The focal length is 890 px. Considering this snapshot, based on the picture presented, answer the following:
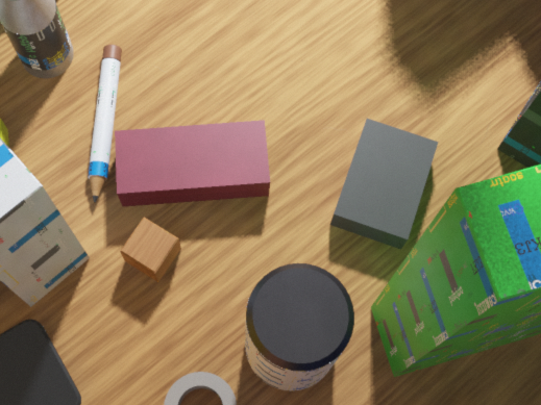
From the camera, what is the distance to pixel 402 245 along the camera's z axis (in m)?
0.671

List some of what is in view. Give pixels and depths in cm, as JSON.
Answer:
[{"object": "can", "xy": [297, 325], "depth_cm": 53.9}, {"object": "marker", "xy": [104, 119], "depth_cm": 69.1}, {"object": "block", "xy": [150, 249], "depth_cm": 64.4}]

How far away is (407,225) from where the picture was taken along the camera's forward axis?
658 millimetres

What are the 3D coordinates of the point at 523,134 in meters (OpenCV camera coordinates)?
(0.187, -0.050, 0.666)

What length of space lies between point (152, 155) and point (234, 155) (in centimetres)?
6.1

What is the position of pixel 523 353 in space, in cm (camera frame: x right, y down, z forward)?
(18.5, 11.0, 66.1)

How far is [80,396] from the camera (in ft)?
2.096

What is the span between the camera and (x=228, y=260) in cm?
67.5

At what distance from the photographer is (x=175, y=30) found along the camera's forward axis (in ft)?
2.403

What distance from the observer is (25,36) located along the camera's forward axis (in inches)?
25.53

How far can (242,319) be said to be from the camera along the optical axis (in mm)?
662

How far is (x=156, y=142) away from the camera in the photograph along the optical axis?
667mm
